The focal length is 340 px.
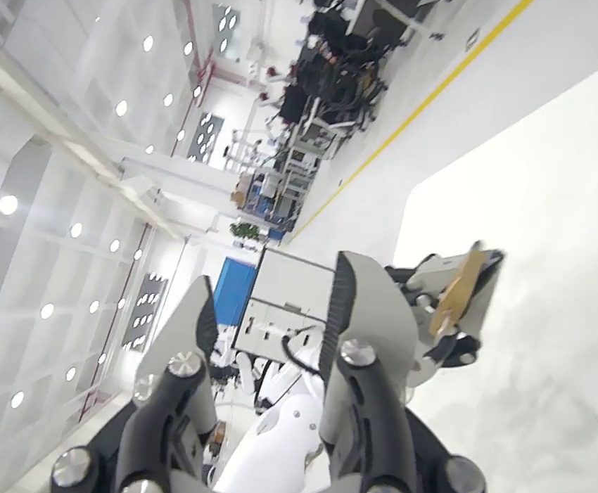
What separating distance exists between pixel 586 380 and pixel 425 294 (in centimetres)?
17.5

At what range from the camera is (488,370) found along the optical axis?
1.243 ft

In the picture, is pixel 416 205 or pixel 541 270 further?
pixel 416 205

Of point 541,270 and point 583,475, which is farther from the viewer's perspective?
point 541,270

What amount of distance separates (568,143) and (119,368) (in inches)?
253.22

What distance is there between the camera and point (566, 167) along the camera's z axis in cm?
37.4

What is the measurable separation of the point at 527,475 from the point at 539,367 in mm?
96

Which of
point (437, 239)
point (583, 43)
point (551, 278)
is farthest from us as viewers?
point (583, 43)

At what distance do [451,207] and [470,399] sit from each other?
0.289 meters

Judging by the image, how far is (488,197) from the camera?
482 millimetres

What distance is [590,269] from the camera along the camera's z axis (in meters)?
0.311

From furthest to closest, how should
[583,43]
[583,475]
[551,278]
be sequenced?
[583,43] > [551,278] > [583,475]

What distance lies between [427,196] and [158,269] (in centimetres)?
582.4

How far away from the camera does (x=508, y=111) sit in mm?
1799

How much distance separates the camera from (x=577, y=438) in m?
0.265

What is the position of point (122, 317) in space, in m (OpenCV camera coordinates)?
(-3.097, 1.228, 5.523)

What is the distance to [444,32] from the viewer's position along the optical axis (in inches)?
116.88

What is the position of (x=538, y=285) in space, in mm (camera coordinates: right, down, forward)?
(238, 38, 357)

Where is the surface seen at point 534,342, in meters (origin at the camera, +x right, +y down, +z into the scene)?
(0.226, 0.091, 0.338)

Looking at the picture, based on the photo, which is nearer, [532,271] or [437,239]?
[532,271]

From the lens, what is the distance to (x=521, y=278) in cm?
38.2

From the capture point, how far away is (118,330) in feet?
17.942

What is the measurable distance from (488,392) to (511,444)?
0.058 metres
